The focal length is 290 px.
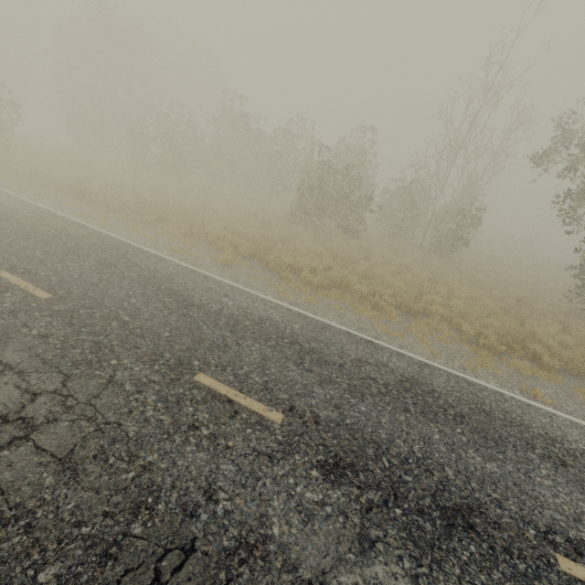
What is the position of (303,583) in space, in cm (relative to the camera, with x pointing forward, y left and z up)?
(263, -10, -262)

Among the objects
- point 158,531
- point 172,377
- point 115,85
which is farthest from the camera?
point 115,85

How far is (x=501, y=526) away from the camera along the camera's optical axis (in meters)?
3.51

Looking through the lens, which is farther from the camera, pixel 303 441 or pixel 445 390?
pixel 445 390

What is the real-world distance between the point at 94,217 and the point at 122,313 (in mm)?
7904

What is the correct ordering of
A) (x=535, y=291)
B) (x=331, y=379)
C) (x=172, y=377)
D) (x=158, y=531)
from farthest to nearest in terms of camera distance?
1. (x=535, y=291)
2. (x=331, y=379)
3. (x=172, y=377)
4. (x=158, y=531)

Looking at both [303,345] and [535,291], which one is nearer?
[303,345]

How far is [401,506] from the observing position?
3447mm

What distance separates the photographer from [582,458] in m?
4.96

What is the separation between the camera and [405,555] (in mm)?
3006

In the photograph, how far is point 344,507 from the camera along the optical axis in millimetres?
3295

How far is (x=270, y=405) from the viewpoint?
14.4 feet

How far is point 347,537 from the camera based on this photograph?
3.04 meters

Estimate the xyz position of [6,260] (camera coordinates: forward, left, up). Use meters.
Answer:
(6.44, 6.29, 0.71)

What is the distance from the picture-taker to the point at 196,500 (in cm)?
304

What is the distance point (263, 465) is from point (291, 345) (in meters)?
2.67

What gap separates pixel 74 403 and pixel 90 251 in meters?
5.54

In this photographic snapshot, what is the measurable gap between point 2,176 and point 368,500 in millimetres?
18408

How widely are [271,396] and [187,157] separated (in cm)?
2496

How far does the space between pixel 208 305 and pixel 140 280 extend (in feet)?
6.18

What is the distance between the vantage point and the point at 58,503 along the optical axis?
278 centimetres

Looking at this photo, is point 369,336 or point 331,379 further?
point 369,336
